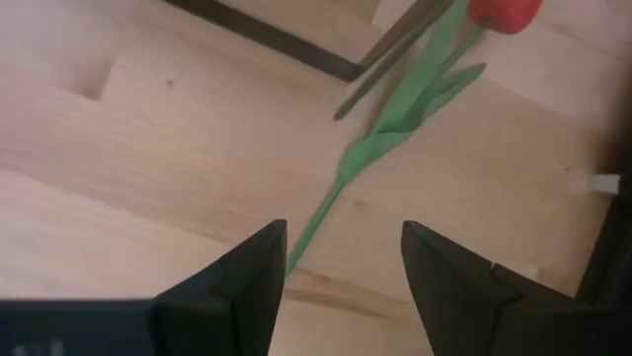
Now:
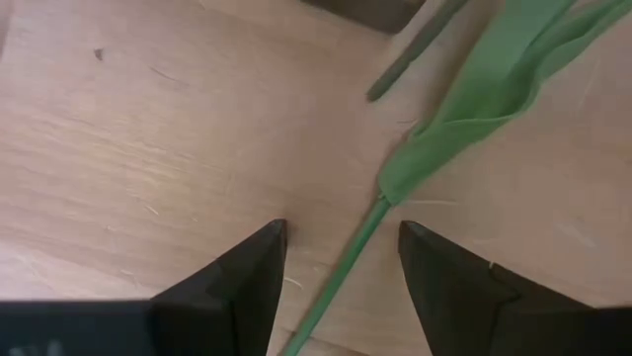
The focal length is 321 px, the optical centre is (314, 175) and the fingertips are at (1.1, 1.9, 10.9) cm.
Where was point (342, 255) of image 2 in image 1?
[316, 213]
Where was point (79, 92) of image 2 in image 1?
[154, 106]
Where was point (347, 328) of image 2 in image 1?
[319, 260]
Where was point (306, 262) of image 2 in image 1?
[293, 215]
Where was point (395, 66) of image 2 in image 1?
[350, 100]
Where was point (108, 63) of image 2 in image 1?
[175, 89]
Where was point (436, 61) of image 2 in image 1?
[374, 99]
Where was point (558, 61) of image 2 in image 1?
[437, 105]
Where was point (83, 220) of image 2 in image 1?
[149, 187]
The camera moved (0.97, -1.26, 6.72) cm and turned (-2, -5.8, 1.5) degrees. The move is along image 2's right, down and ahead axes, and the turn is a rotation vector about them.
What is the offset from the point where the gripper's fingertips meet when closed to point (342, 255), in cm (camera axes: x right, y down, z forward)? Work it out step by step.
In image 1: (316, 213)
Lens distortion: small
Corrected for the turn = (316, 213) rotated by (2, 5.8, -1.5) degrees = (349, 201)
Shift in y = 201 − 255 = -54 px
Pixels from centre = 201 − 175 = 26 px
Depth = (focal length × move down − pixels from centre × move ahead) ÷ shift = (321 × (-1.26) − 26 × 6.72) ÷ (-54) = (-404.46 − 174.72) ÷ (-54) = -579.18 ÷ (-54) = 10.7 cm
Right of the camera = (x − centre x) × depth ÷ focal length = (342 − 314) × 10.7 ÷ 321 = 0.9 cm
Down from the camera = (y − centre y) × depth ÷ focal length = (255 − 175) × 10.7 ÷ 321 = 2.7 cm
Offset = (right, down, depth) − fingertips = (0.9, 2.7, 10.7) − (1.1, 1.9, 10.9) = (-0.2, 0.8, -0.2) cm
Between the fingers? yes
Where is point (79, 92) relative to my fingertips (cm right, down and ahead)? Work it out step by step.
In image 1: (154, 106)
Lens distortion: small
Corrected for the turn = (154, 106) rotated by (2, 5.8, -1.5) degrees = (190, 101)
Shift in x = 190 − 79 = 111 px
Pixels from centre = 190 − 314 = -124 px
Depth = (focal length × move right − pixels from centre × move ahead) ÷ shift = (321 × 0.97 − (-124) × 6.72) ÷ 111 = (311.37 − (-833.28)) ÷ 111 = 1144.65 ÷ 111 = 10.3 cm
Right of the camera = (x − centre x) × depth ÷ focal length = (79 − 314) × 10.3 ÷ 321 = -7.5 cm
Down from the camera = (y − centre y) × depth ÷ focal length = (92 − 175) × 10.3 ÷ 321 = -2.7 cm
Offset = (right, down, depth) − fingertips = (-7.5, -2.7, 10.3) − (1.1, 1.9, 10.9) = (-8.6, -4.6, -0.6) cm
Between the fingers? no
